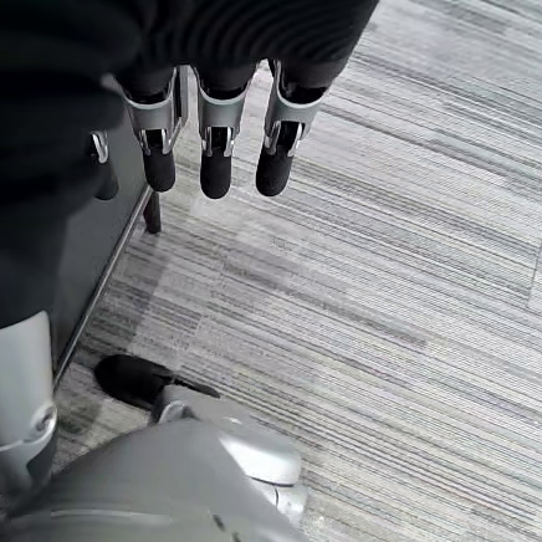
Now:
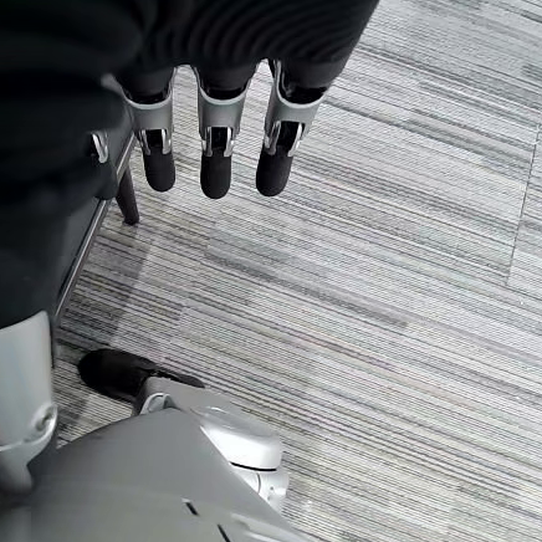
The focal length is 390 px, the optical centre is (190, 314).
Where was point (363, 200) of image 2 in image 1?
[385, 218]
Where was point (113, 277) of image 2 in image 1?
[133, 284]
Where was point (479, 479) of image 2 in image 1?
[493, 502]
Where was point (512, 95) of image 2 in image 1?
[536, 118]
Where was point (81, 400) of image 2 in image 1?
[96, 405]
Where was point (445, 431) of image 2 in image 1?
[461, 453]
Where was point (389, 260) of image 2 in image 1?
[409, 277]
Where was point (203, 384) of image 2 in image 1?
[218, 394]
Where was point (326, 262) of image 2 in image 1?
[345, 278]
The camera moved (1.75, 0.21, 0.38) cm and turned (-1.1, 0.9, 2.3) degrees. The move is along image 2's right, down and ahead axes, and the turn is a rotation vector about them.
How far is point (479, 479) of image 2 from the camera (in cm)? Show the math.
Match in image 1: (493, 502)
Lens distortion: small
With the camera's turn undone = (493, 502) rotated by (1.1, -0.9, -2.3) degrees = (488, 479)
Shift in x = 488 − 479 = 9 px, too small to triangulate
Depth ≈ 53.9 cm
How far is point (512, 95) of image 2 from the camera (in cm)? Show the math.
Match in image 1: (536, 118)
Lens distortion: small
With the camera's turn undone = (536, 118) rotated by (1.1, -0.9, -2.3) degrees = (520, 98)
Shift in x = 520 − 512 = 8 px, too small to triangulate
Depth ≈ 65.8 cm
